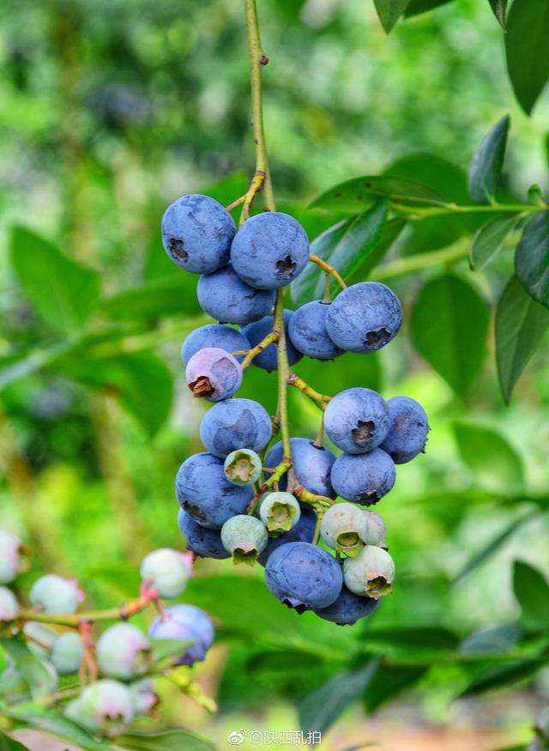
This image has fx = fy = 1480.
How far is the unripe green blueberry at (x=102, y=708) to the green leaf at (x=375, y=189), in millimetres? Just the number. 161
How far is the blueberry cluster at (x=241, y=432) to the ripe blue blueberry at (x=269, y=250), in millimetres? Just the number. 37
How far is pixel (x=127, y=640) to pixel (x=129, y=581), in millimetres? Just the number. 182
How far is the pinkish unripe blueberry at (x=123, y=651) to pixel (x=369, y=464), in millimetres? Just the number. 60
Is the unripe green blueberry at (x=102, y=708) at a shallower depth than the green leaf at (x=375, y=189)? yes
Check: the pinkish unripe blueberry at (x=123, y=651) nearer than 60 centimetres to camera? yes
